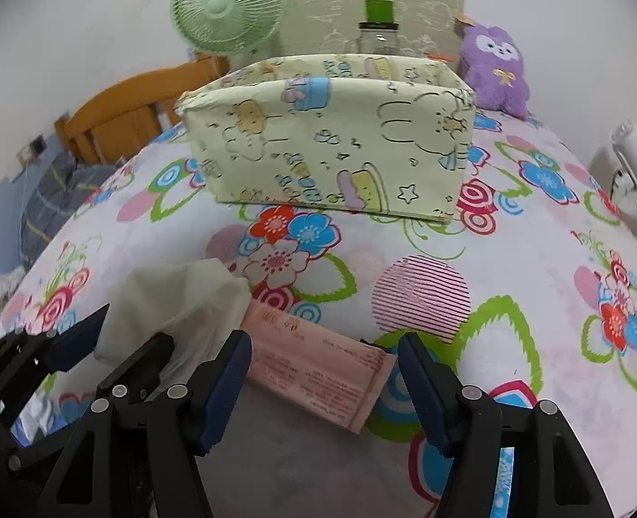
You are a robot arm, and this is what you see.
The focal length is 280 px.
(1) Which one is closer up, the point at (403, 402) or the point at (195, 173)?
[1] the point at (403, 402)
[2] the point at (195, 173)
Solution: [1] the point at (403, 402)
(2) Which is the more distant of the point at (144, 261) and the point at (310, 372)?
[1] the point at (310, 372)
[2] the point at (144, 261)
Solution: [2] the point at (144, 261)
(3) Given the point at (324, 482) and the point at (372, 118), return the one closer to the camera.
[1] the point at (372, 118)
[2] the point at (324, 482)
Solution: [2] the point at (324, 482)
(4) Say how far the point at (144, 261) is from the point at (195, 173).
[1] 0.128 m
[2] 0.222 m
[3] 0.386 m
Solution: [1] 0.128 m
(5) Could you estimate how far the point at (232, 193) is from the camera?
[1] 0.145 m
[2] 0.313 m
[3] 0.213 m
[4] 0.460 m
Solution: [3] 0.213 m
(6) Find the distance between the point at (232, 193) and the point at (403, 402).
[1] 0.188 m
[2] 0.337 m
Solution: [1] 0.188 m
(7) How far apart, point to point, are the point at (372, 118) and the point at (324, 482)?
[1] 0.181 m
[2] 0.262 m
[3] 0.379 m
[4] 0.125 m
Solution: [1] 0.181 m
